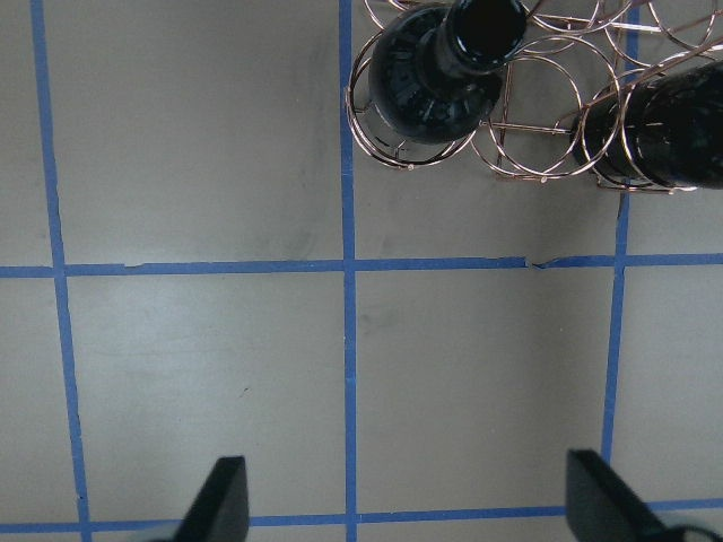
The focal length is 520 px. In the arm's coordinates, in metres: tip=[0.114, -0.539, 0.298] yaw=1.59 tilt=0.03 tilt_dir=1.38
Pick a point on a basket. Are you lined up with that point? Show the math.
Basket: pixel (532, 113)
Going straight down, the gripper lands at: (368, 304)
Error right in the image ≈ 0.138 m
Error up in the image ≈ 0.159 m
Image right, in the arm's axes = (cos(yaw), sin(yaw)) = (cos(1.59), sin(1.59)) = (-0.019, 1.000)
Image up, in the arm's axes = (-sin(yaw), cos(yaw)) = (-1.000, -0.019)
Move = error right · image right + error up · image up = 0.138 · (-0.019, 1.000) + 0.159 · (-1.000, -0.019) = (-0.162, 0.135) m
Target = tip + move = (0.114, -0.539) + (-0.162, 0.135) = (-0.048, -0.404) m
Distance to move = √((-0.162)² + 0.135²) = 0.211 m
Lined up (within 0.02 m)? 0.211 ≥ 0.02, so no
